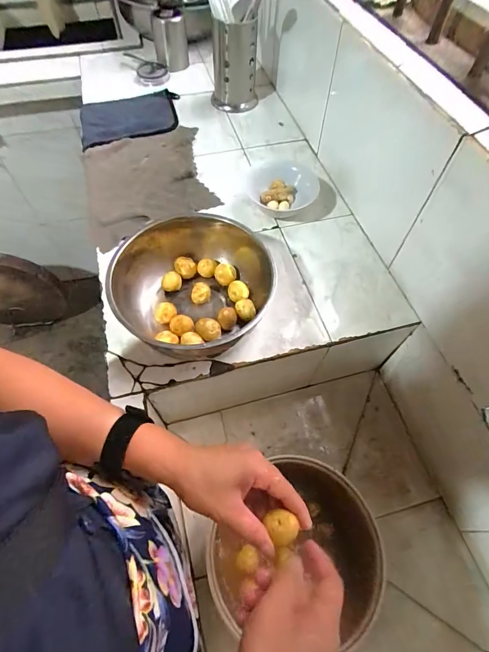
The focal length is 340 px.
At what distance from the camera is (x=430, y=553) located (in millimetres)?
547

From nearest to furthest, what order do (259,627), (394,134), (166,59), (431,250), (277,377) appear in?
(259,627), (431,250), (277,377), (394,134), (166,59)

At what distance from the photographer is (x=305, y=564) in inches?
12.41

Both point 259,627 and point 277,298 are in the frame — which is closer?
point 259,627

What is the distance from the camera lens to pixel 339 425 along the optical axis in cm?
65.6

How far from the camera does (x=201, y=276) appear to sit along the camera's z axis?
564 millimetres

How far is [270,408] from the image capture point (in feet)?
2.135

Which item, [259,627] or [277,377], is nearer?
[259,627]

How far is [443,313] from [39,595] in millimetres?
554

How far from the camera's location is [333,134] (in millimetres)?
796

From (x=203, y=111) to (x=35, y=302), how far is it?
83.8cm

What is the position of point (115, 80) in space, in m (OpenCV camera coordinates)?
(-0.330, -0.627, 0.880)

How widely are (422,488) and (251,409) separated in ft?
1.048

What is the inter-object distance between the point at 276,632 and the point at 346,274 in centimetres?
47.8

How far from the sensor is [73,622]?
17.7 cm

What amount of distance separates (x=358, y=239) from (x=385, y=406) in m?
0.318

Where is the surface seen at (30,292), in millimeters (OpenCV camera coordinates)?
(-714, -111, 1139)

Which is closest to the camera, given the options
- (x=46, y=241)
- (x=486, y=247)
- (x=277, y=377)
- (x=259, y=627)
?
(x=259, y=627)

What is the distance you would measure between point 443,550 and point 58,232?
1.351m

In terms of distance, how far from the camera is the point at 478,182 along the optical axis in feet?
1.350

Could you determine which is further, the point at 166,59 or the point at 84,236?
the point at 84,236

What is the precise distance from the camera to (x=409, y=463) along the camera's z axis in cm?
60.8

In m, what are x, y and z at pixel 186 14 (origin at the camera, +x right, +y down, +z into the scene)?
(-0.142, -0.766, 0.848)
